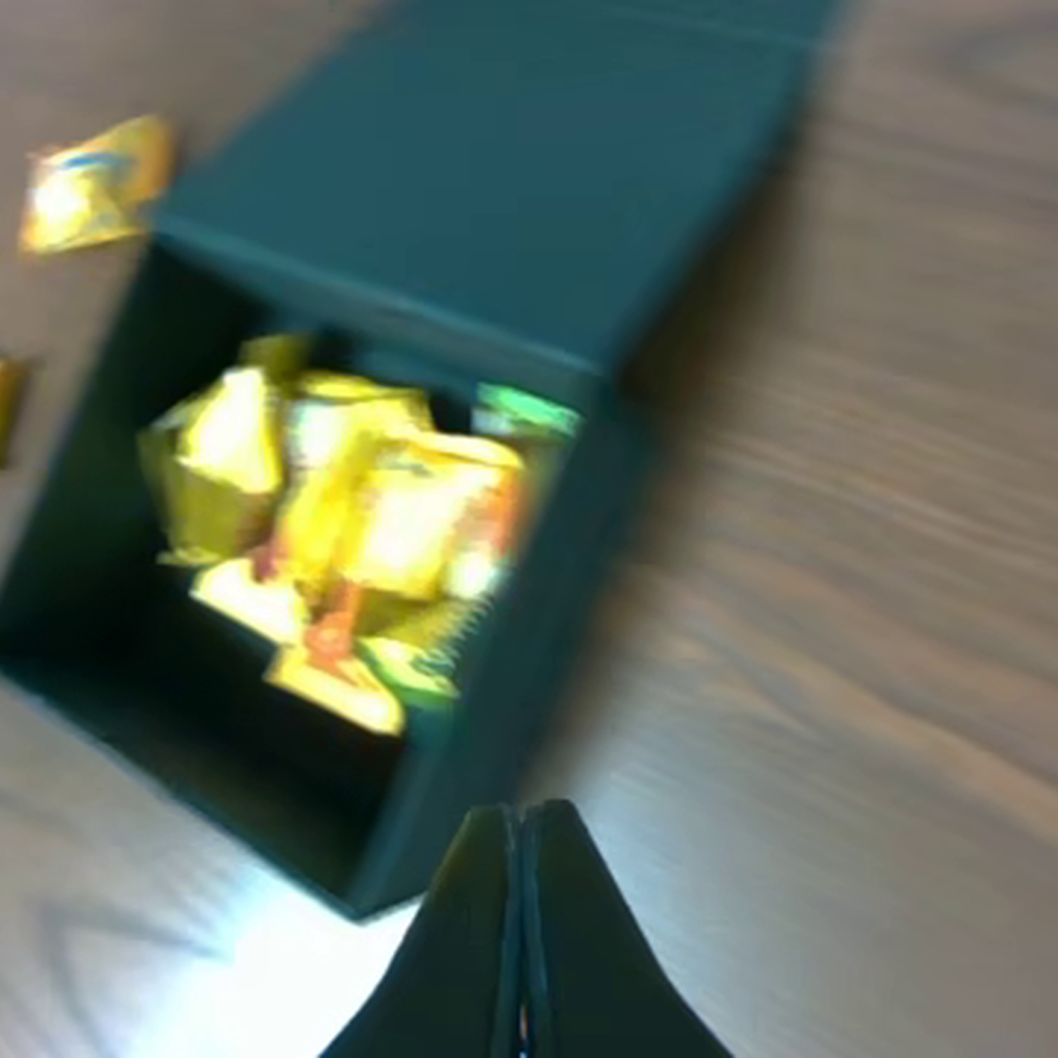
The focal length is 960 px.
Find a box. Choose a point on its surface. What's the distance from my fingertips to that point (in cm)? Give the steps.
Where the fingertips would meet: at (506, 874), depth ≈ 9.5 cm
Box: at (462, 210), depth ≈ 33.7 cm
Forward = object depth - fingertip depth = 33.7 - 9.5 = 24.2 cm
Right of the fingertips ≈ -1.6 cm
Down from the fingertips ≈ -14.6 cm
Total distance = sqrt(forward^2 + right^2 + down^2) = sqrt(24.2^2 + (-1.6)^2 + (-14.6)^2) = 28.3 cm
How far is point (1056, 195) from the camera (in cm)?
32.5
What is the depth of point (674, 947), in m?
0.328
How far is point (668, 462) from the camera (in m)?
0.358
